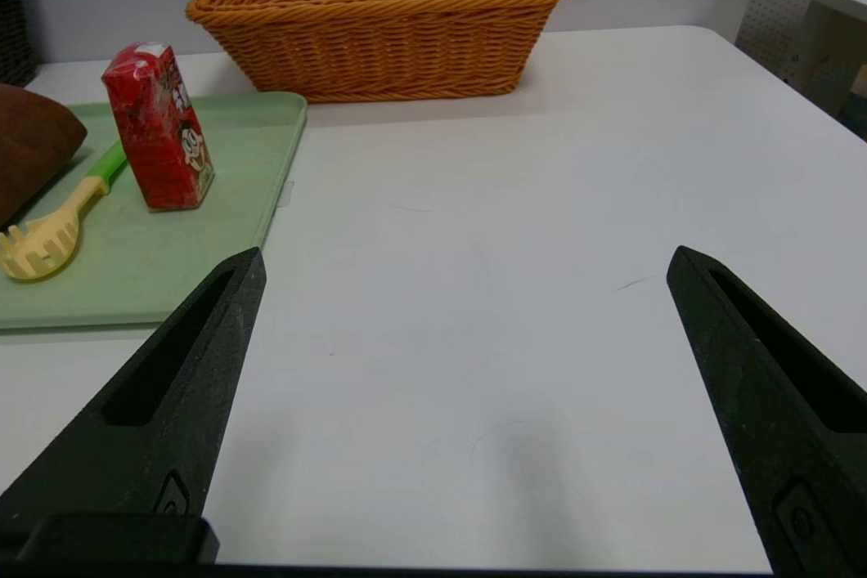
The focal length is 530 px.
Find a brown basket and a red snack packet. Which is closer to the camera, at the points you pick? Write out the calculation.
Brown basket: pixel (339, 45), depth ≈ 41.1 cm
Red snack packet: pixel (162, 137), depth ≈ 30.5 cm
Compare the depths: 30.5 < 41.1
Closer to the camera: red snack packet
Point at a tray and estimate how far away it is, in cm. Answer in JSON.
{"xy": [147, 252], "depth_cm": 31.2}
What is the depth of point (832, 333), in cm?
24.0
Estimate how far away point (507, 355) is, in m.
0.242
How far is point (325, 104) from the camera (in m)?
0.458
